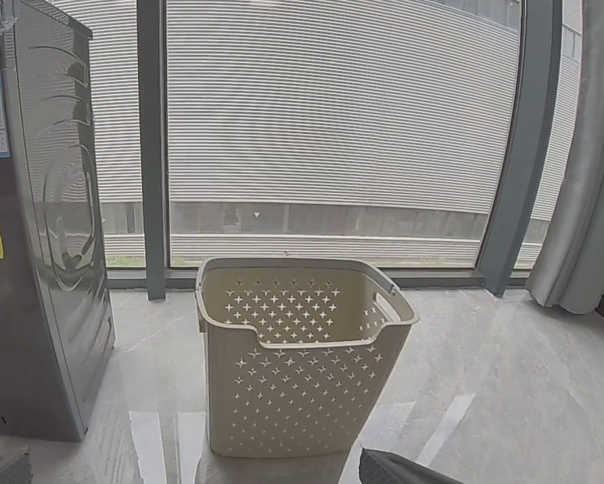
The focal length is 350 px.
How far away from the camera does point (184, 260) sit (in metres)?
1.307

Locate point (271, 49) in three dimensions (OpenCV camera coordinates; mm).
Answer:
(-71, -648, 1130)

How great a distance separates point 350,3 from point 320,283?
0.994 m

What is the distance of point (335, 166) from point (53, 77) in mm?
1038

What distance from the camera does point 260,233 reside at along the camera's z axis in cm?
136.3

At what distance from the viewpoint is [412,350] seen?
111.9cm

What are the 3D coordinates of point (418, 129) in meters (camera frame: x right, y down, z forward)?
(0.468, -0.435, 1.398)

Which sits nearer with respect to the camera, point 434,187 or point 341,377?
point 341,377

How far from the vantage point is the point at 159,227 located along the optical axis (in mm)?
1067

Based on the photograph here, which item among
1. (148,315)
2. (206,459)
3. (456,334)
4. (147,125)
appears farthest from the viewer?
(456,334)

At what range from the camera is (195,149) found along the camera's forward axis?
3.845 ft

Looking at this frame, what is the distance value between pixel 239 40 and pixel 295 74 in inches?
8.76

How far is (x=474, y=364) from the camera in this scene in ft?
3.593

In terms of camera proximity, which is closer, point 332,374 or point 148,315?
point 332,374

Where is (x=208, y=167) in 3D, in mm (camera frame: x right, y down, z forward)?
(-319, -269, 1209)

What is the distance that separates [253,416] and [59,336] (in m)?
0.380

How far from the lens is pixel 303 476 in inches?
24.93

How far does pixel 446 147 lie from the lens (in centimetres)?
146.2

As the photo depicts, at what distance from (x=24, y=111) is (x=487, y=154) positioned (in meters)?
1.674

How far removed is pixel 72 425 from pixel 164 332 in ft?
1.560

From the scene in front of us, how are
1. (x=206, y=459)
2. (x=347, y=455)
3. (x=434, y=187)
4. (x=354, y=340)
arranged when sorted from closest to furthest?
(x=206, y=459) < (x=347, y=455) < (x=354, y=340) < (x=434, y=187)

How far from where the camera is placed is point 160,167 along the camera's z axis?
0.999 m

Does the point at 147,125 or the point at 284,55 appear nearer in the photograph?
the point at 147,125
